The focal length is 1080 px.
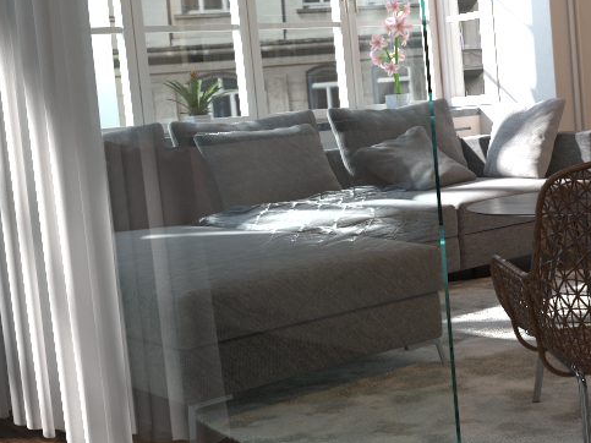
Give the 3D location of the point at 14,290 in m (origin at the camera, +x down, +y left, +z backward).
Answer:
(0.19, 0.78, -3.10)

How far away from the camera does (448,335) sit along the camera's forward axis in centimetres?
177

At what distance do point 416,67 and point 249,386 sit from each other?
2.92 ft

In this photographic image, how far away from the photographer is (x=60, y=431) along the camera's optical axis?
10.7 ft

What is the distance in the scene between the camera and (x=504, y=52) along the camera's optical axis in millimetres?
6310

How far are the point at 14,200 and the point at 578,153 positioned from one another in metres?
3.27

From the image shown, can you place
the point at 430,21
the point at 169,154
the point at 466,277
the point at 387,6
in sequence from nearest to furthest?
the point at 387,6 → the point at 169,154 → the point at 466,277 → the point at 430,21

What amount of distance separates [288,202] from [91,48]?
749 mm

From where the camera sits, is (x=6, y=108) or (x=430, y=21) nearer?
(x=6, y=108)

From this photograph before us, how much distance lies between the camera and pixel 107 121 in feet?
8.98

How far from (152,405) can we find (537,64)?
158 inches

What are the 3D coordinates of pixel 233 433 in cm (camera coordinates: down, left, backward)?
(47, 14, -242)

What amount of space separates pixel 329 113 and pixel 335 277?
1.00 feet

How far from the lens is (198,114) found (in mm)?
2357

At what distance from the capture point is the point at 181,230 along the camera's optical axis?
2.49 m

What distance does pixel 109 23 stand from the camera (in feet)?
8.70

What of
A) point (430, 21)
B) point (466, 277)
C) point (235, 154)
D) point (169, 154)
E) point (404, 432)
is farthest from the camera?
point (430, 21)

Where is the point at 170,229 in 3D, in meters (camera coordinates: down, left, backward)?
(0.02, 0.29, -2.54)

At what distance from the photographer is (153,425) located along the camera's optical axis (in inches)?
108

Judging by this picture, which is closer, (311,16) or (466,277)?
(311,16)

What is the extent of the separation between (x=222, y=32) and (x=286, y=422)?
0.81 m

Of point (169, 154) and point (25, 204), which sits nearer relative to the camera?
point (169, 154)

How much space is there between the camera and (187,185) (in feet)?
8.01
